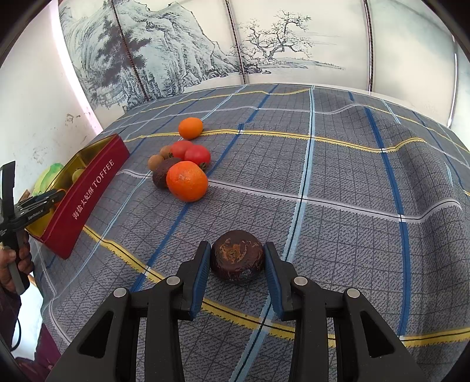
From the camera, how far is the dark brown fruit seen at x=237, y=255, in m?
0.109
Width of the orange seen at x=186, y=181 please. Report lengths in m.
0.035
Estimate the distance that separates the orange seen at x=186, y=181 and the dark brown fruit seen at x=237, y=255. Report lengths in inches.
3.2
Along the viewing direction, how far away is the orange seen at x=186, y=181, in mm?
154
